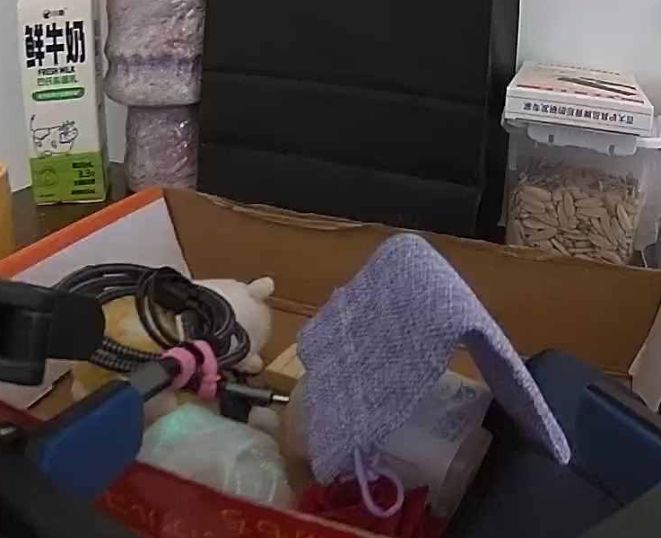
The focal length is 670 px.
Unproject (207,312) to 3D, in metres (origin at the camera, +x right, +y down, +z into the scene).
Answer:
(-0.054, 0.019, 0.293)

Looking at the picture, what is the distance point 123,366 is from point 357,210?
0.31m

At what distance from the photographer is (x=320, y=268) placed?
0.41 meters

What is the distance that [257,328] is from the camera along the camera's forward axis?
34.6 cm

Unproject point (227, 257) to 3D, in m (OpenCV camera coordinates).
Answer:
(-0.067, -0.007, 0.433)

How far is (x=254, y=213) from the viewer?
1.349ft

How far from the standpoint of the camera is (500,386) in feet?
0.65

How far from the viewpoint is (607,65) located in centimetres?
51.0

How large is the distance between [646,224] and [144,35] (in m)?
0.45

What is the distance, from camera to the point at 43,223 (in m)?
0.56

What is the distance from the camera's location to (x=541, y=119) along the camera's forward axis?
403 mm

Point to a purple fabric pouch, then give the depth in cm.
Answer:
(406, 346), 21.3 cm

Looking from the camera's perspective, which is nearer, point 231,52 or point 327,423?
point 327,423

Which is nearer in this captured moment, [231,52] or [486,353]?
[486,353]

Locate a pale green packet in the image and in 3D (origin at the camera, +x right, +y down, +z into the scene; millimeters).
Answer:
(209,449), at (-41, 61, 217)

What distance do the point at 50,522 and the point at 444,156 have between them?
449 mm

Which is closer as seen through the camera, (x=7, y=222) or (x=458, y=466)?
(x=458, y=466)

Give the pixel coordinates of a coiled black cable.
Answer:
[173, 301]

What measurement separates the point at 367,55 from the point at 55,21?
0.947 ft

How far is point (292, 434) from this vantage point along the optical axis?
0.819 ft
